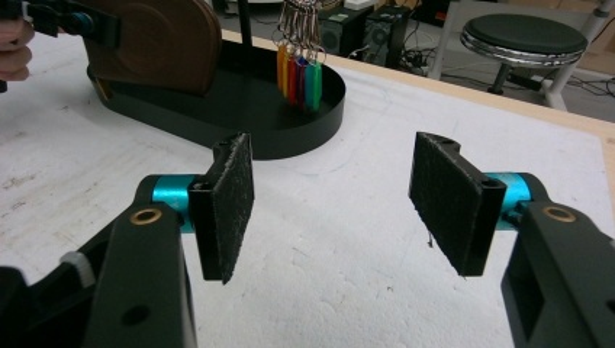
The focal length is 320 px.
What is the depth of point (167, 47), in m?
0.262
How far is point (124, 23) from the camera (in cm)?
25.2
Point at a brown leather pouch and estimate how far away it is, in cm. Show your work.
Position in the image: (166, 54)
Endpoints: (86, 47), (219, 47)
Span in pixels = 219 − 86 = 133 px
Real span ≈ 11.3 cm
Depth = focal length × real span / span in pixels = 320 × 11.3 / 133 = 27.2 cm
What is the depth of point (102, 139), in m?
0.292
